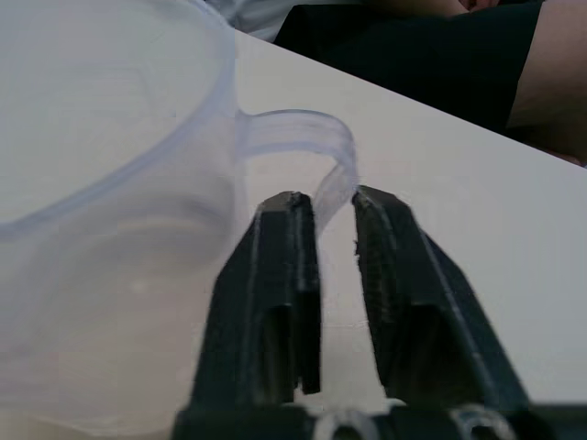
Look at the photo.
1. What's the depth of the spot at pixel x=412, y=357 in this frame in inches? Format: JSON
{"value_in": 2.5}
2. please estimate depth for the spot at pixel x=495, y=353
Measure in inches. Format: JSON
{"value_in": 2.3}
3. I'm wondering how far the spot at pixel x=495, y=353 is from the spot at pixel x=240, y=253. Measure in inches. Format: JSON
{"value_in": 1.9}
